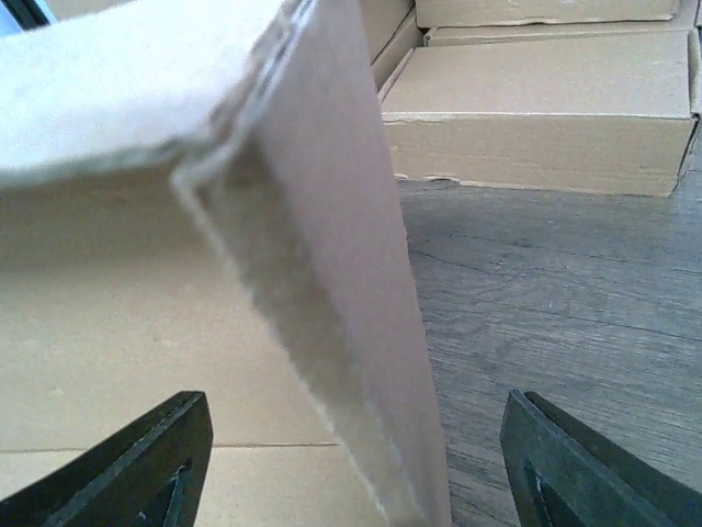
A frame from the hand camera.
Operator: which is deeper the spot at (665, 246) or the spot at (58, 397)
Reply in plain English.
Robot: I'd go with the spot at (665, 246).
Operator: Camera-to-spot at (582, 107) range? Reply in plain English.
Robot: Somewhere near 23.3 cm.
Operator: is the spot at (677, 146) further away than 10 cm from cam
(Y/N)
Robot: Y
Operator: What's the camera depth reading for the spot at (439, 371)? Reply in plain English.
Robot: I'd say 20.7 cm.
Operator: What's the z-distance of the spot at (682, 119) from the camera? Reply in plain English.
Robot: Somewhere near 21.1 cm.
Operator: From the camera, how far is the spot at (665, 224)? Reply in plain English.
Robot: It's about 23.1 cm away.
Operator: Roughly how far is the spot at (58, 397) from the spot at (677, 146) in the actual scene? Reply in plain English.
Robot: approx 32.0 cm
